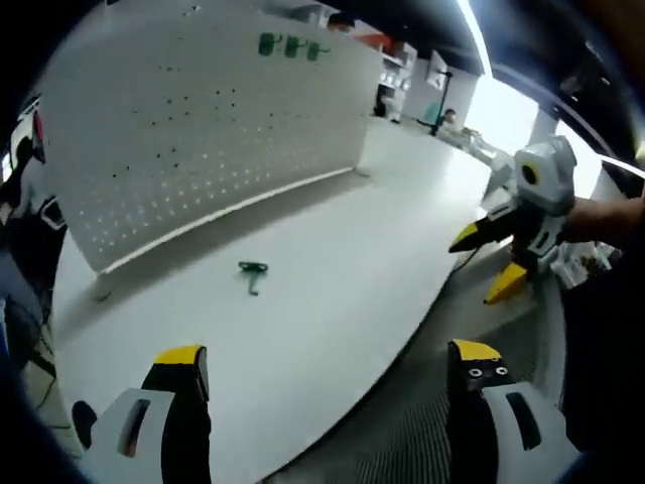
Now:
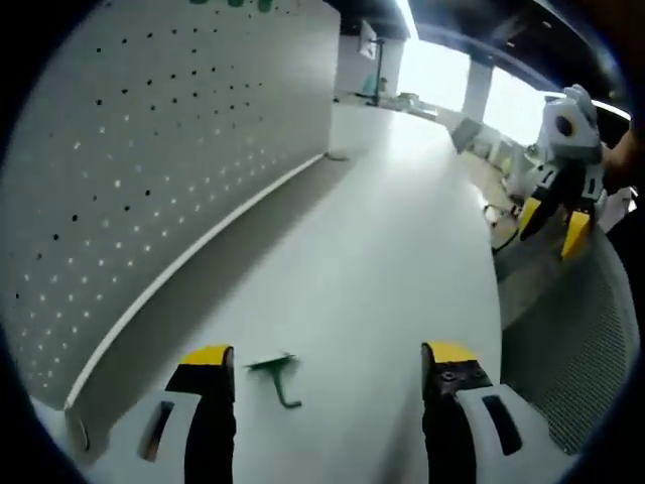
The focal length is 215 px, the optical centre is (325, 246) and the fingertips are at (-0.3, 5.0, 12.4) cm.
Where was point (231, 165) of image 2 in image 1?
[264, 164]
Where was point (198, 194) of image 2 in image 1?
[238, 177]
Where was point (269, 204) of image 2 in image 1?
[288, 196]
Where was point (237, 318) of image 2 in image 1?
[243, 247]
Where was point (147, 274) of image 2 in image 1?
[191, 216]
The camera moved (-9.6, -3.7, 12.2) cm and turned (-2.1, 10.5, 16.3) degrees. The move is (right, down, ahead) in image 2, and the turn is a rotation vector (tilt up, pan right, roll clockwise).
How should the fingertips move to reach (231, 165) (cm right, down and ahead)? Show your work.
Match in image 1: (264, 164)
Lens distortion: too large to triangulate
Depth: about 24.1 cm
Right of the camera: about -12.0 cm
Down from the camera: about -10.2 cm
From the fingertips = (right, down, depth) - fingertips = (-12.0, -10.2, 24.1) - (-0.3, 5.0, 12.4) = (-11.7, -15.2, 11.7) cm
If I closed now, would that point be between the fingertips? no
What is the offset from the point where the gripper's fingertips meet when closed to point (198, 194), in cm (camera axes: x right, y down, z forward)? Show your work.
Match in image 1: (238, 177)
Lens distortion: too large to triangulate
Depth: about 20.9 cm
Right of the camera: about -14.6 cm
Down from the camera: about -6.0 cm
From the fingertips = (right, down, depth) - fingertips = (-14.6, -6.0, 20.9) - (-0.3, 5.0, 12.4) = (-14.3, -11.0, 8.5) cm
If I closed now, would that point be between the fingertips? no
